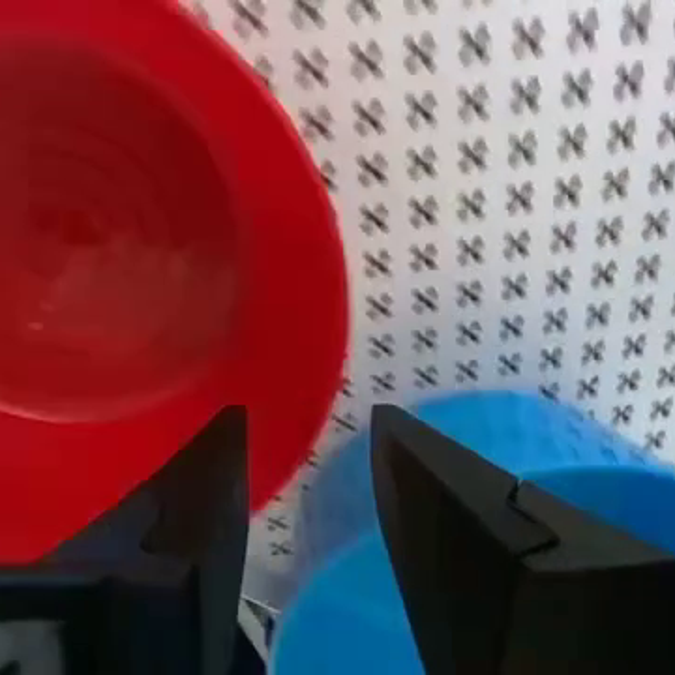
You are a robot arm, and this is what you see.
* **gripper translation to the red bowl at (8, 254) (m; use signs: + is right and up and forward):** (-0.072, 0.023, 0.047)
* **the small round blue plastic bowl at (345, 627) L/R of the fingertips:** right
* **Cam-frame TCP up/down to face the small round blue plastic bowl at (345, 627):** down
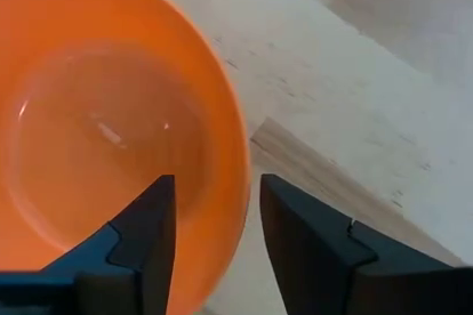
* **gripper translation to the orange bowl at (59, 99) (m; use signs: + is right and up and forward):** (-0.064, 0.015, 0.050)
